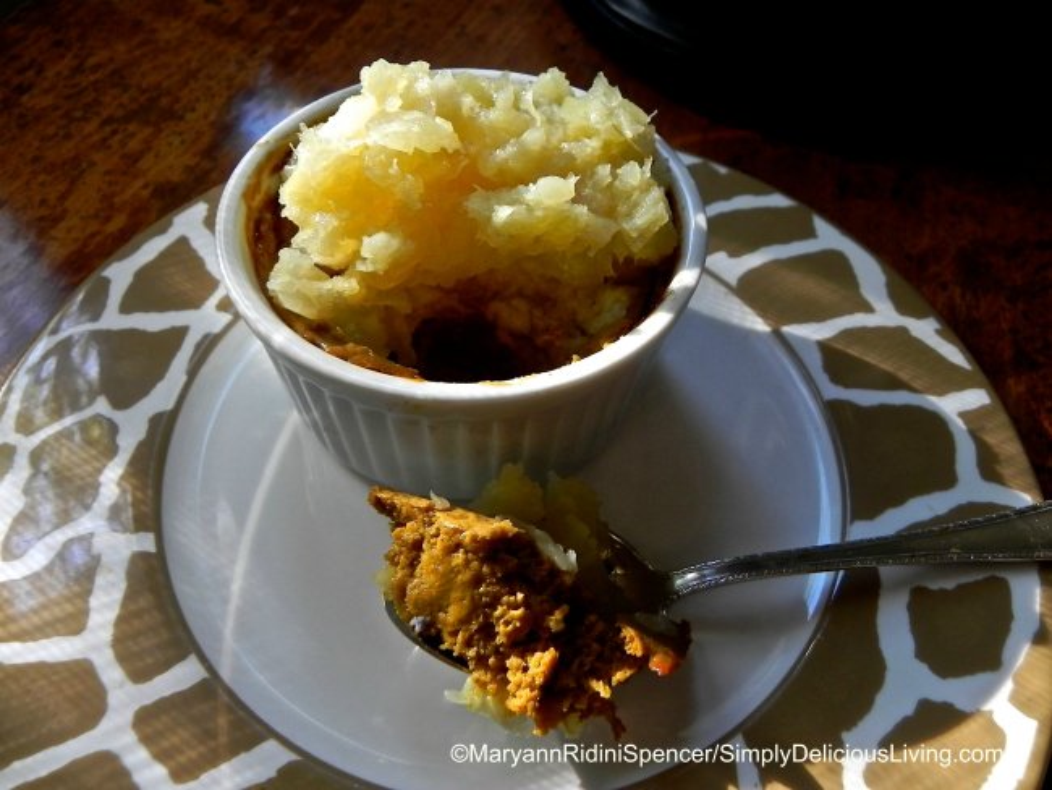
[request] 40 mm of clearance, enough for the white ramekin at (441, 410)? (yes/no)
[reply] No
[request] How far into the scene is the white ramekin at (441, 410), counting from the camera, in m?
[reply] Estimated at 0.251 m.
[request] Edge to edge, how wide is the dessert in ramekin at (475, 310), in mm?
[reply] Something like 87 mm.
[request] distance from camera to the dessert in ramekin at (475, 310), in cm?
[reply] Approximately 27.2 cm.
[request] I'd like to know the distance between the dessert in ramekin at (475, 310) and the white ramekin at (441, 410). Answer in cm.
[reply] It's about 2.9 cm.
